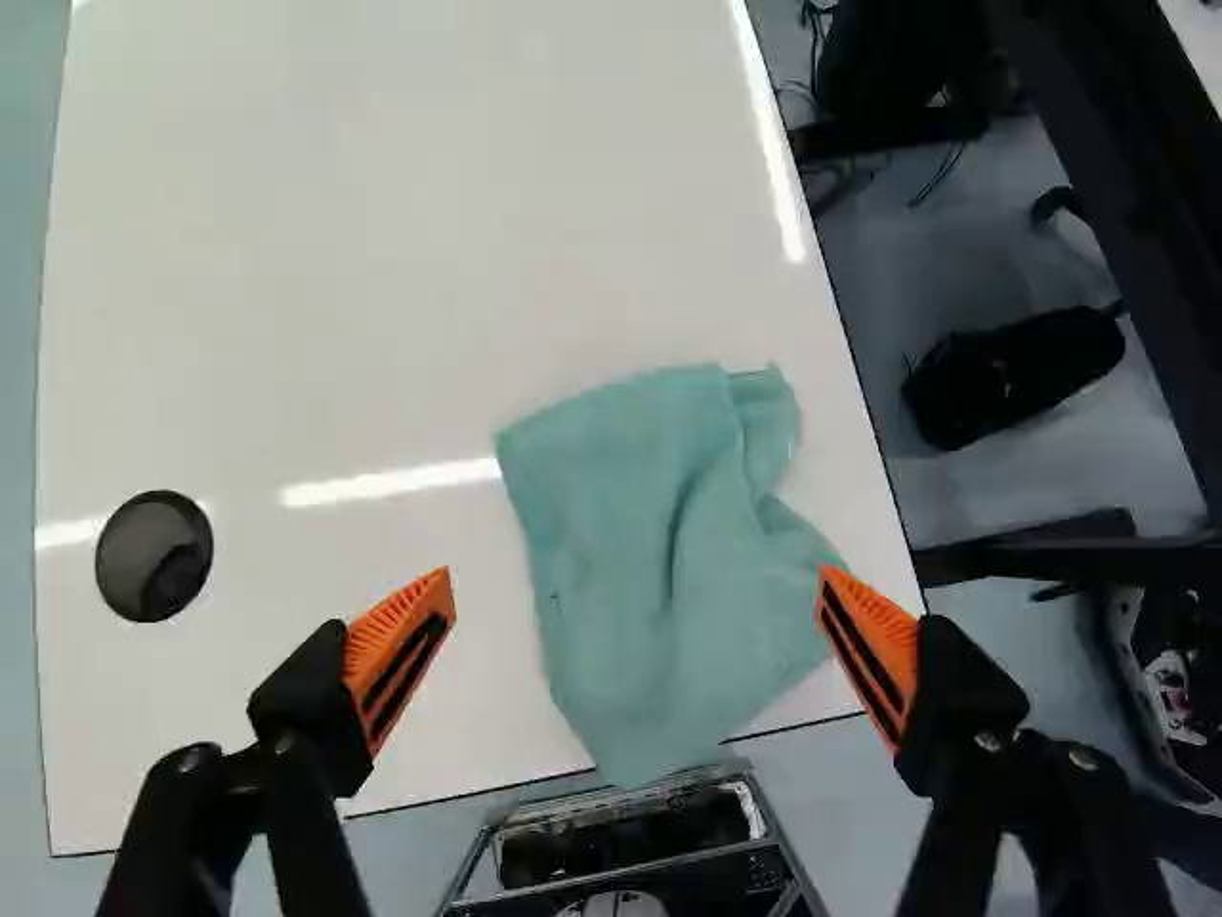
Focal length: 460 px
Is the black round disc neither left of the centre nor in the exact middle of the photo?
No
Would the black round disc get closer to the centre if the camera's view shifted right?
No
